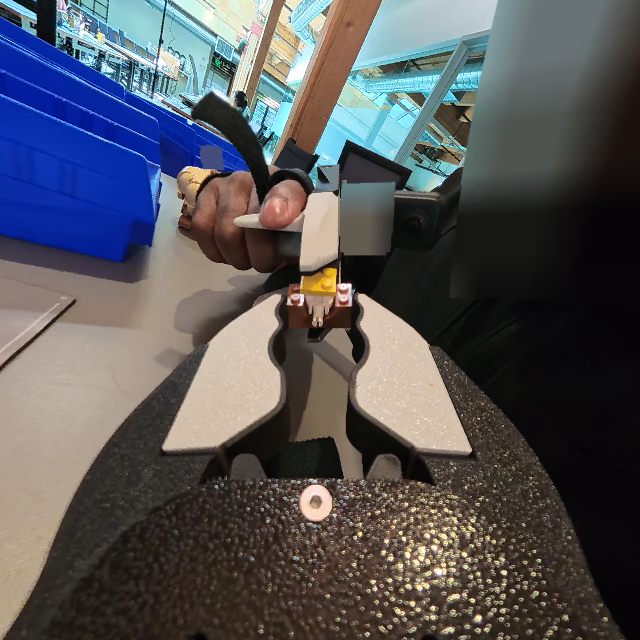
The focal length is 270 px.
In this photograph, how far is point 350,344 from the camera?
0.348 meters

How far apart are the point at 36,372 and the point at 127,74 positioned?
6646 millimetres

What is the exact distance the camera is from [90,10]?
4131 mm

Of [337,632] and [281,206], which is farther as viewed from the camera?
[281,206]

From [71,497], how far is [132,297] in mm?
154

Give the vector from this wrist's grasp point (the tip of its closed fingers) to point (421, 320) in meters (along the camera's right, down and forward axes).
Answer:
(0.117, 0.011, 0.166)

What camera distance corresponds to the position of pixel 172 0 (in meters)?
4.487

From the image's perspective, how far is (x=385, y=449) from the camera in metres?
0.066

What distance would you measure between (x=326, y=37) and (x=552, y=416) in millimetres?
1808

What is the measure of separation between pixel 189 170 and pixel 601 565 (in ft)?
1.691

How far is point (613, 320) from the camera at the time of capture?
18.3 cm

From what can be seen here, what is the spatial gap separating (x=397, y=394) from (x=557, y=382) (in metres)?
0.190

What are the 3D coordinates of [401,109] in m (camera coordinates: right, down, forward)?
(1.273, -3.301, 4.211)

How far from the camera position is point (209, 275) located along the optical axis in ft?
1.022

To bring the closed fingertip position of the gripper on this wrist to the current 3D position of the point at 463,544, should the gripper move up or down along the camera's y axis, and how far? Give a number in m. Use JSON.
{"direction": "down", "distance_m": 0.048}

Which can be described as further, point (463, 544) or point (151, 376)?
point (151, 376)

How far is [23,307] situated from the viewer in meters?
0.170

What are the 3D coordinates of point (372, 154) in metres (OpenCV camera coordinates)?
(0.165, -0.519, 0.841)

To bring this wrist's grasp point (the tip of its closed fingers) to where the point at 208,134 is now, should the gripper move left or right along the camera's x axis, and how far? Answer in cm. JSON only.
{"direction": "left", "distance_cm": 31.7}

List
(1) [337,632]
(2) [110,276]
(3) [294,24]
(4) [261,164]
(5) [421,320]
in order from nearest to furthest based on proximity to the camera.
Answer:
(1) [337,632] < (4) [261,164] < (2) [110,276] < (5) [421,320] < (3) [294,24]

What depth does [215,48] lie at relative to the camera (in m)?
4.973

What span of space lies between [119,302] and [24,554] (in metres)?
0.162

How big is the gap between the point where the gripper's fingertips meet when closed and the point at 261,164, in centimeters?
9.3

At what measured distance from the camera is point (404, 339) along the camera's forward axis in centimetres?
9.6

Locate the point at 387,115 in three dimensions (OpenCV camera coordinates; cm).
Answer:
(108.9, -327.8, 431.2)

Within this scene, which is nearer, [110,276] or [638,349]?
[638,349]

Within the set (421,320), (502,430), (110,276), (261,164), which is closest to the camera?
(502,430)
